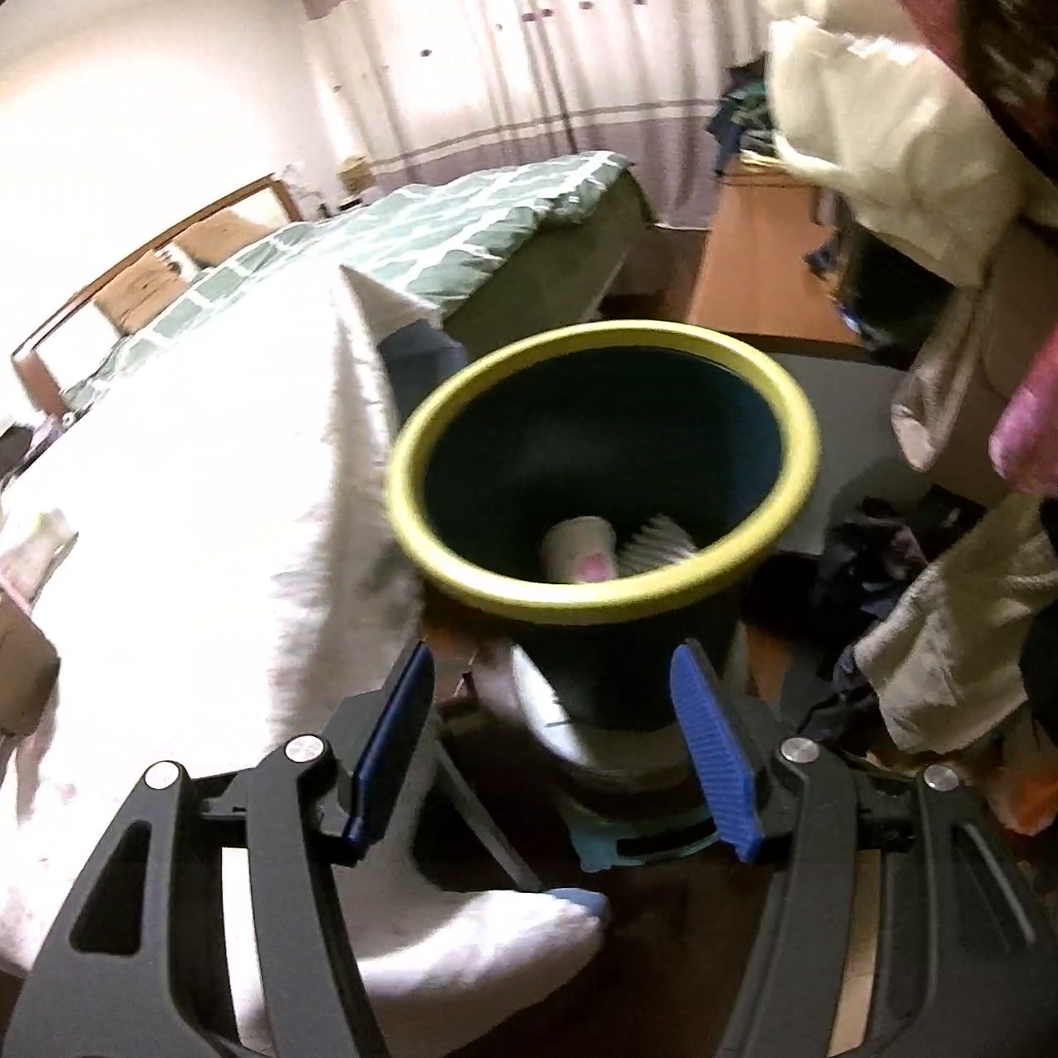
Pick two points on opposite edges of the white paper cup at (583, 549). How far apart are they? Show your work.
Physical size ≈ 6.0 cm
Endpoints: (540, 552), (614, 547)
Apparent size = √((614 - 540)² + (552 - 547)²) = 74 px
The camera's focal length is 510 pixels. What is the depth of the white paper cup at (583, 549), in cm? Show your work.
Depth = focal length · physical size / apparent size = 510 · 6.0 / 74 = 41.4 cm
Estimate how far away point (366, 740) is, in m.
0.079
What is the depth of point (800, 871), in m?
0.048
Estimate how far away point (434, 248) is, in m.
1.017
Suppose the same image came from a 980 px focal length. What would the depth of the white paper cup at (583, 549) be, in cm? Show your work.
Depth = focal length · physical size / apparent size = 980 · 6.0 / 74 = 79.5 cm
